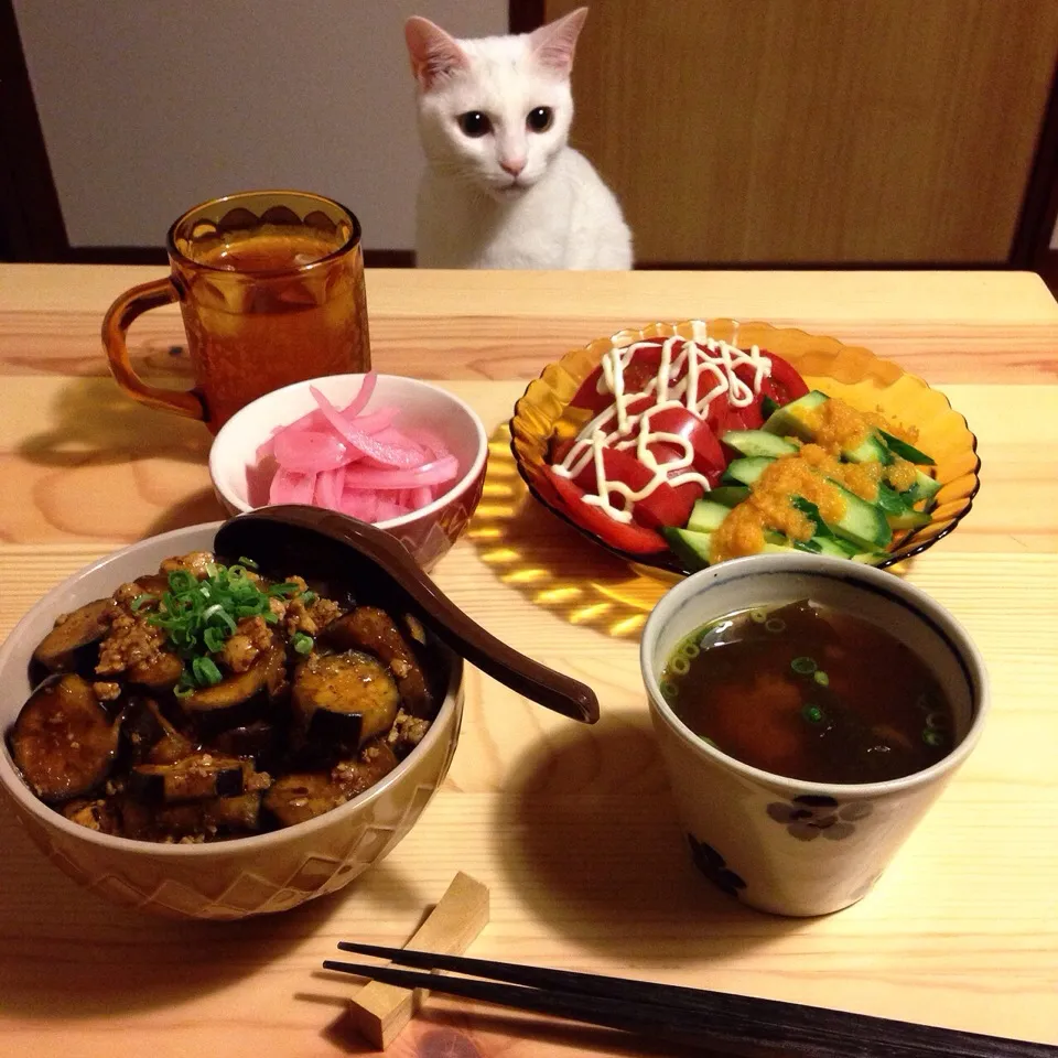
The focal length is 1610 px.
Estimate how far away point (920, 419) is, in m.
0.680
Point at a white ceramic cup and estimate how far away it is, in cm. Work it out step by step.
Location: (783, 811)
Opposite edges: (779, 914), (829, 560)
Apparent size = √((829 − 779)² + (914 − 560)²) = 358 px
Real size ≈ 10.9 cm
Depth = focal length × real size ÷ apparent size = 1610 × 10.9 ÷ 358 = 49.0 cm
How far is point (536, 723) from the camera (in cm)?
56.3
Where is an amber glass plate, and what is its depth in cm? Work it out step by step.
Location: (818, 373)
Opposite edges: (520, 402), (973, 435)
Apparent size = √((973 − 520)² + (435 − 402)²) = 454 px
Real size ≈ 19.4 cm
Depth = focal length × real size ÷ apparent size = 1610 × 19.4 ÷ 454 = 68.8 cm
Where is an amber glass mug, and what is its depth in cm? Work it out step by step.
Location: (252, 301)
Opposite edges: (120, 385), (358, 235)
Apparent size = √((358 − 120)² + (385 − 235)²) = 281 px
Real size ≈ 11.7 cm
Depth = focal length × real size ÷ apparent size = 1610 × 11.7 ÷ 281 = 67.0 cm
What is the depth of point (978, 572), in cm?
62.6
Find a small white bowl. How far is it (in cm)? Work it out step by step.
Location: (412, 412)
Opposite edges: (220, 430), (483, 470)
Apparent size = √((483 − 220)² + (470 − 430)²) = 266 px
Real size ≈ 10.4 cm
Depth = focal length × real size ÷ apparent size = 1610 × 10.4 ÷ 266 = 62.9 cm
